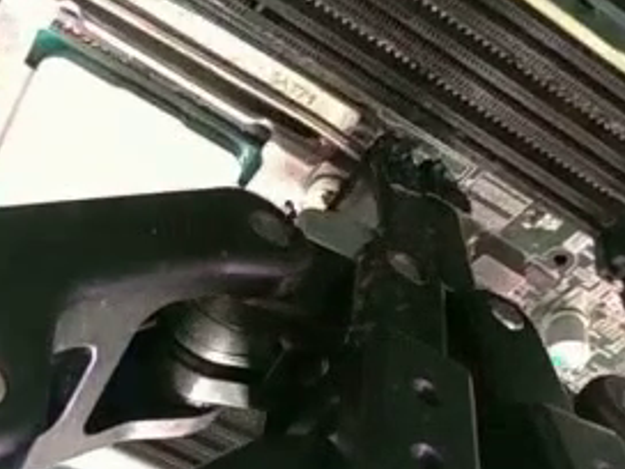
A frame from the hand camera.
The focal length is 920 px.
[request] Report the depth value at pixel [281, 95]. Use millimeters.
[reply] Roughly 154 mm.
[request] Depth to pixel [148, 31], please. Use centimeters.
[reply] Roughly 15.0 cm.
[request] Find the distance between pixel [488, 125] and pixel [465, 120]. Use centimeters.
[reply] Roughly 0.4 cm.
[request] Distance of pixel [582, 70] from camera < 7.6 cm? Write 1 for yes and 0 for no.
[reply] 0
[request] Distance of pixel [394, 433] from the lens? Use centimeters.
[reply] Roughly 8.1 cm.
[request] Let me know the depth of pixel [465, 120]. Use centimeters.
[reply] Roughly 15.0 cm.
